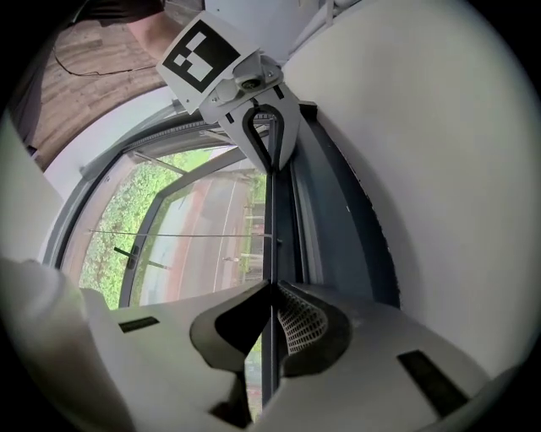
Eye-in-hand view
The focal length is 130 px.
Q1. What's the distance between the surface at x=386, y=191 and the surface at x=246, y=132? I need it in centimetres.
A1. About 18.1 centimetres apart.

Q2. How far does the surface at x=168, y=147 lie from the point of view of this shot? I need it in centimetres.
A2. Around 41.0 centimetres.

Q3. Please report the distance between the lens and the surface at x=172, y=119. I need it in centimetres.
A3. The depth is 33.2 centimetres.

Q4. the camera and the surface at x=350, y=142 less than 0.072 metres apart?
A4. no

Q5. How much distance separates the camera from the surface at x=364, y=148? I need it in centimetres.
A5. 14.0 centimetres, roughly.

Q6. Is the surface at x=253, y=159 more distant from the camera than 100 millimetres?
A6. yes

